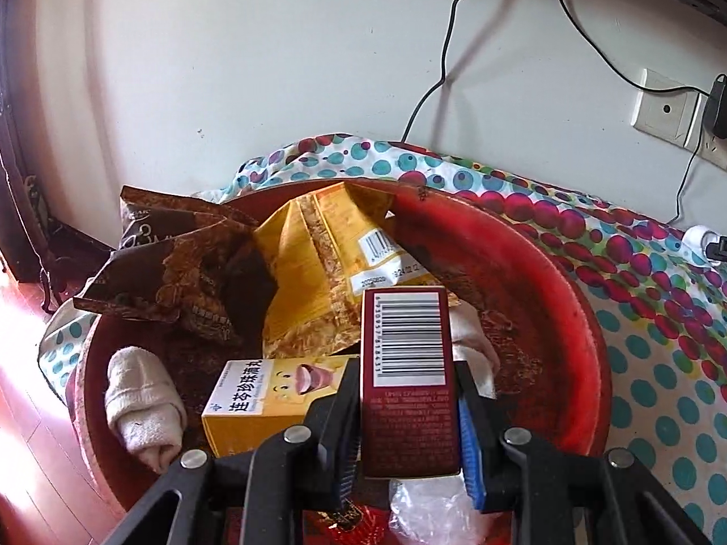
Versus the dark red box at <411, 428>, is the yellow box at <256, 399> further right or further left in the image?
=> left
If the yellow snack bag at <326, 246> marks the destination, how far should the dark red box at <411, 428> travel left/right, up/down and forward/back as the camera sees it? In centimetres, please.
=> 5.1 to the left, then 6.2 up, then 11.8 forward
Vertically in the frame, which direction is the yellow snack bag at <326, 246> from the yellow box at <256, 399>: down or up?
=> up
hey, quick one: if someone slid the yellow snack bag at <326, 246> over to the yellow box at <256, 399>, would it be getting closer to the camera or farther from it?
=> closer
